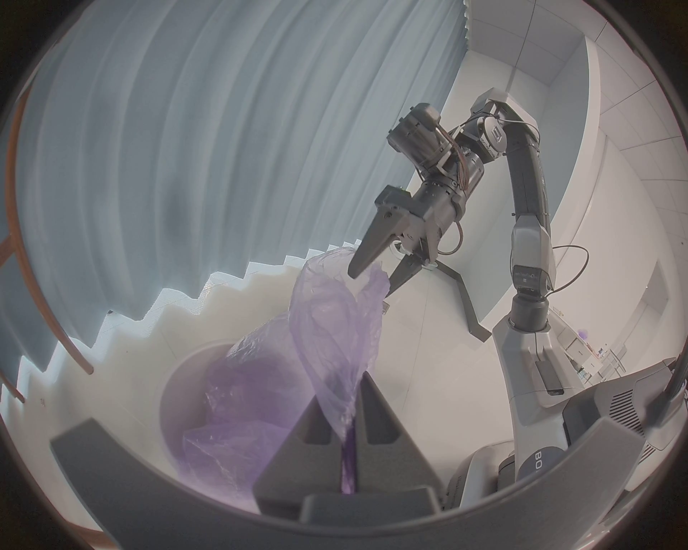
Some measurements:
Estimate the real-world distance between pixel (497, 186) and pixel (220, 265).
2.45 m
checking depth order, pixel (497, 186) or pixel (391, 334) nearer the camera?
pixel (391, 334)
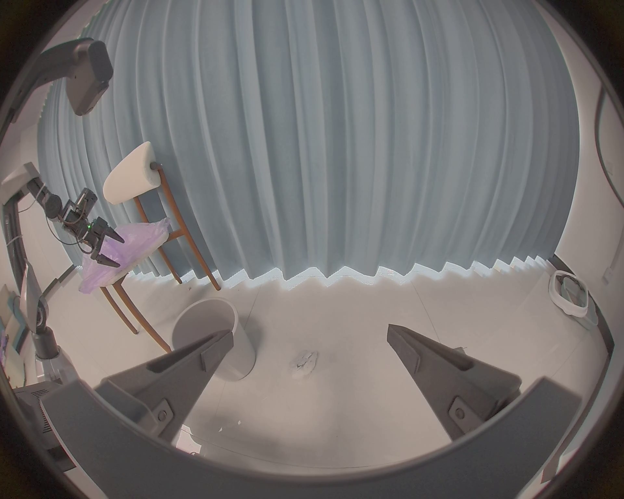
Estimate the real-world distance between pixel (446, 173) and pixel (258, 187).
0.80 m
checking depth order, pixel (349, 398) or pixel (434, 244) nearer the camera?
pixel (349, 398)
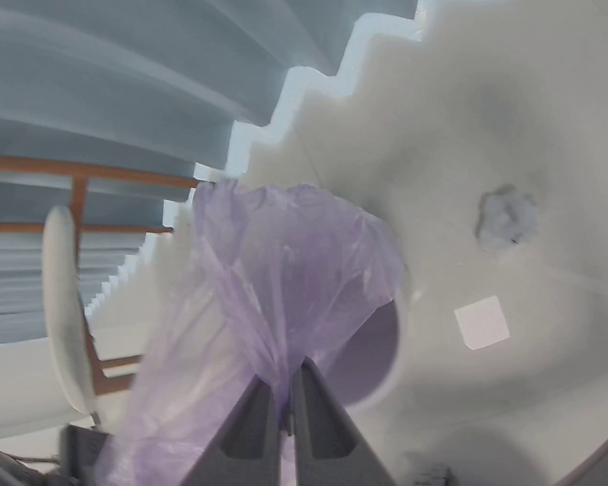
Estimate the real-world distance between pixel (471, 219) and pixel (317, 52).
0.41 m
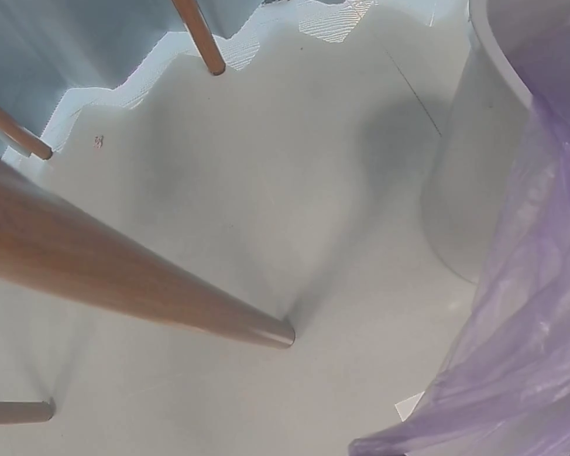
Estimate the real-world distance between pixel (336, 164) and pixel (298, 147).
0.06 m
